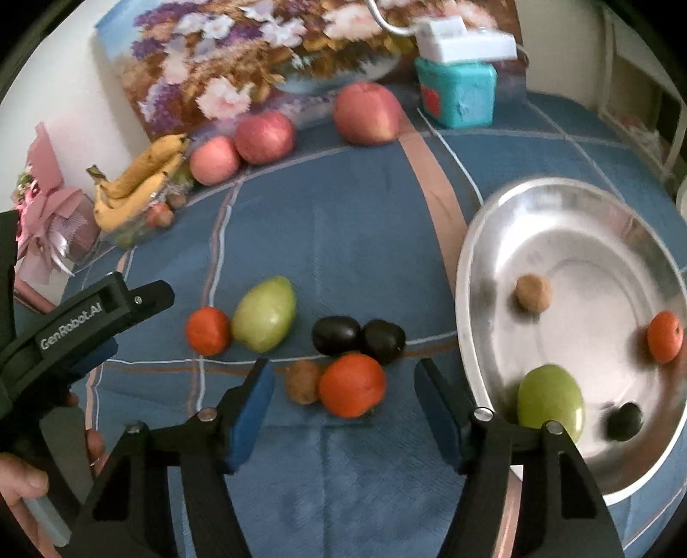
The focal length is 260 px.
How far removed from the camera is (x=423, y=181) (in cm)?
20.6

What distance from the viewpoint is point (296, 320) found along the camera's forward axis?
18.2cm

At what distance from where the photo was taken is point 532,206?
15.4cm

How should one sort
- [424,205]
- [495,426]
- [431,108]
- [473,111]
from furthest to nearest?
[431,108], [473,111], [424,205], [495,426]

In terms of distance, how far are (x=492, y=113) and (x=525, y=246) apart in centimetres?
20.3

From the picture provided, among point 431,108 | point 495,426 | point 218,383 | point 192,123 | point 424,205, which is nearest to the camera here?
point 495,426

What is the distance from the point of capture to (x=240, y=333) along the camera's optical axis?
0.518ft

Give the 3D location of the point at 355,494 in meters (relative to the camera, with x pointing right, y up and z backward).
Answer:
(0.007, -0.116, -0.120)

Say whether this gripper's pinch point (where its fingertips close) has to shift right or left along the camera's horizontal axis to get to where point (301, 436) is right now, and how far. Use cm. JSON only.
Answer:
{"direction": "left", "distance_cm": 2.7}

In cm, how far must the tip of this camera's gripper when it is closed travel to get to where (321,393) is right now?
2.0

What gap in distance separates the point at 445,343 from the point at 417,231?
8.5 cm

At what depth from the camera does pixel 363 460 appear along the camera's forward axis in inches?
5.11

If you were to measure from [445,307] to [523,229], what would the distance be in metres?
0.09

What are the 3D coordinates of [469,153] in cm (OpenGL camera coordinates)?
(12.7, 14.1, -21.4)

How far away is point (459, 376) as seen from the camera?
0.14 metres

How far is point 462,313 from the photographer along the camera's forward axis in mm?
124

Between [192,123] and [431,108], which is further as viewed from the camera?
[192,123]

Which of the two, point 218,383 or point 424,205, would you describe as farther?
point 424,205

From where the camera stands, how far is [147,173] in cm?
26.2

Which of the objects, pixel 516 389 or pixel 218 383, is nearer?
pixel 516 389

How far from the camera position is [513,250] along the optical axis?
0.520ft

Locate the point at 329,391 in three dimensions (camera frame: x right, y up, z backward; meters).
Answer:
(-0.007, -0.050, -0.128)

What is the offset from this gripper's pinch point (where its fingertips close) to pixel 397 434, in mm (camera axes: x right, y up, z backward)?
(30, -43, -4)

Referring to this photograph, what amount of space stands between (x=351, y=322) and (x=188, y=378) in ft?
0.47

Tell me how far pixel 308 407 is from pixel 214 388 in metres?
0.08

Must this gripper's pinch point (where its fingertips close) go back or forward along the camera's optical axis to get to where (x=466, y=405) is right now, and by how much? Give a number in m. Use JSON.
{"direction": "back", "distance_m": 0.053}

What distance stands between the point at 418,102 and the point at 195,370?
40.9cm
